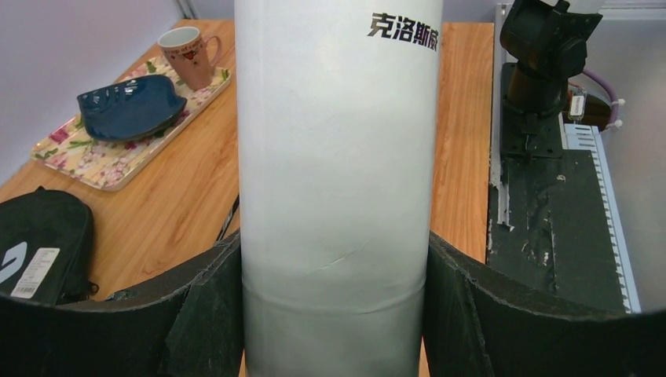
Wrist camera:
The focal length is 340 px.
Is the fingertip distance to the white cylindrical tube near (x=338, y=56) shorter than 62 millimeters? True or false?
False
